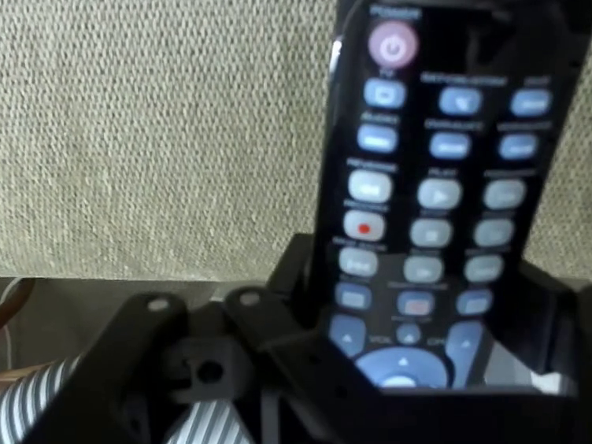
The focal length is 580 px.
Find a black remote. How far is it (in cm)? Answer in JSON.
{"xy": [439, 136], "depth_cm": 11.3}
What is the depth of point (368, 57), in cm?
10.8
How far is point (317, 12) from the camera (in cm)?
22.2
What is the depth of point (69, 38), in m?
0.236
